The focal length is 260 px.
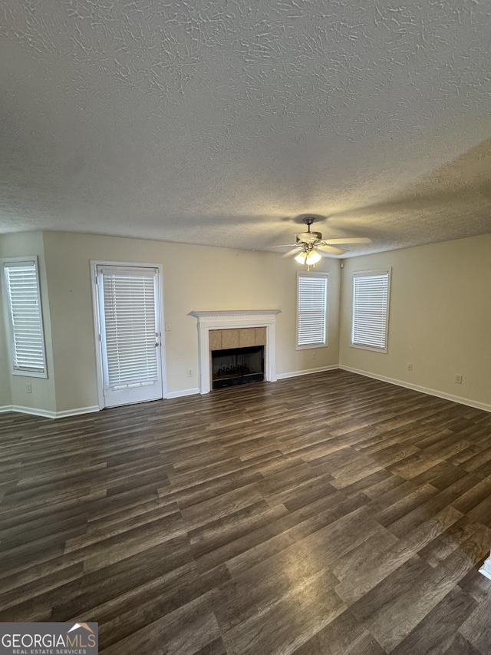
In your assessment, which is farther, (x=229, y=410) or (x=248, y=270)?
(x=248, y=270)

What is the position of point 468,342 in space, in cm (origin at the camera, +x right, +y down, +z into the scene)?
(347, 24, 407)

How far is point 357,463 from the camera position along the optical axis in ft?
8.78

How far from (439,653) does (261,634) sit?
0.85 m

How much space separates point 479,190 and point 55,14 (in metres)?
3.06

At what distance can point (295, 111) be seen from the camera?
133 centimetres

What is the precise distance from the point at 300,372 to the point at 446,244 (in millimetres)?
3491

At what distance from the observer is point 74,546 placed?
1.80 meters

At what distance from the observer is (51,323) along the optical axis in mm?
3734

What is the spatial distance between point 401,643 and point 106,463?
105 inches

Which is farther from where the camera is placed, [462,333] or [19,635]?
[462,333]

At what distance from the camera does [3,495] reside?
7.52 feet

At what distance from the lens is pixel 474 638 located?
4.25ft

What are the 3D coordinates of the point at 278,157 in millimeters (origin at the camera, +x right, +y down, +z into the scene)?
(224, -1144, 1754)

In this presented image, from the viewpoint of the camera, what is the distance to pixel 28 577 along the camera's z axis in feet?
5.22

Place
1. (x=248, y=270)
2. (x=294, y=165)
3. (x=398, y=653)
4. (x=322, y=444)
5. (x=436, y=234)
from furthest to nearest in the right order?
(x=248, y=270) → (x=436, y=234) → (x=322, y=444) → (x=294, y=165) → (x=398, y=653)

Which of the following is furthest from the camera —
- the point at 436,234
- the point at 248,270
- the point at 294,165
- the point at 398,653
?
the point at 248,270

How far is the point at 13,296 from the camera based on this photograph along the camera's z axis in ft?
12.7

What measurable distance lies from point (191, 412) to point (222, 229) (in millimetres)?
2689

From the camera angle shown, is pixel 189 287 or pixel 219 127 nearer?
pixel 219 127

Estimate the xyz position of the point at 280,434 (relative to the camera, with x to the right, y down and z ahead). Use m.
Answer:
(0.44, 1.34, 3.27)

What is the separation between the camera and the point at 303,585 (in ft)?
5.05

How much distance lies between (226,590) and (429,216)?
3.88 metres
